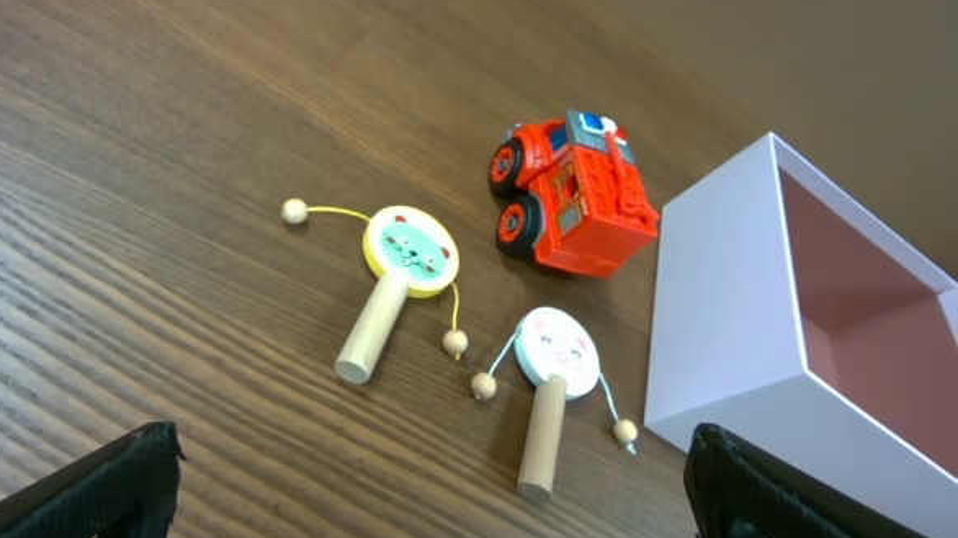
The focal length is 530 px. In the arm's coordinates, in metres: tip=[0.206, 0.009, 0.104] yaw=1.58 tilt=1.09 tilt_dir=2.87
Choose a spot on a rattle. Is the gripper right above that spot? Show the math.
Rattle: pixel (556, 352)
Where the gripper would land: (273, 520)
Error right in the image ≈ 0.129 m
Error up in the image ≈ 0.086 m
Image right, in the arm's axes = (cos(yaw), sin(yaw)) = (cos(1.58), sin(1.58)) = (-0.009, 1.000)
Image up, in the arm's axes = (-sin(yaw), cos(yaw)) = (-1.000, -0.009)
Move = error right * image right + error up * image up = 0.129 * (-0.009, 1.000) + 0.086 * (-1.000, -0.009) = (-0.087, 0.128) m
Target = tip + move = (0.206, 0.009) + (-0.087, 0.128) = (0.119, 0.137) m
Distance to move = sqrt((-0.087)^2 + 0.128^2) = 0.155 m
Lined up (within 0.02 m)? 0.155 >= 0.02, so no
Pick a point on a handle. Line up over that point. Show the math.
Handle: pixel (360, 352)
Where the gripper would land: (273, 520)
Error right in the image ≈ 0.021 m
Error up in the image ≈ 0.061 m
Image right, in the arm's axes = (cos(yaw), sin(yaw)) = (cos(1.58), sin(1.58)) = (-0.009, 1.000)
Image up, in the arm's axes = (-sin(yaw), cos(yaw)) = (-1.000, -0.009)
Move = error right * image right + error up * image up = 0.021 * (-0.009, 1.000) + 0.061 * (-1.000, -0.009) = (-0.061, 0.020) m
Target = tip + move = (0.206, 0.009) + (-0.061, 0.020) = (0.145, 0.029) m
Distance to move = sqrt((-0.061)^2 + 0.020^2) = 0.064 m
Lined up before moving (within 0.02 m)? 0.064 >= 0.02, so no
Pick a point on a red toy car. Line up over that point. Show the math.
Red toy car: pixel (577, 218)
Where the gripper would land: (273, 520)
Error right in the image ≈ 0.111 m
Error up in the image ≈ 0.135 m
Image right, in the arm's axes = (cos(yaw), sin(yaw)) = (cos(1.58), sin(1.58)) = (-0.009, 1.000)
Image up, in the arm's axes = (-sin(yaw), cos(yaw)) = (-1.000, -0.009)
Move = error right * image right + error up * image up = 0.111 * (-0.009, 1.000) + 0.135 * (-1.000, -0.009) = (-0.136, 0.110) m
Target = tip + move = (0.206, 0.009) + (-0.136, 0.110) = (0.070, 0.119) m
Distance to move = sqrt((-0.136)^2 + 0.110^2) = 0.175 m
Lined up before moving (within 0.02 m)? 0.175 >= 0.02, so no
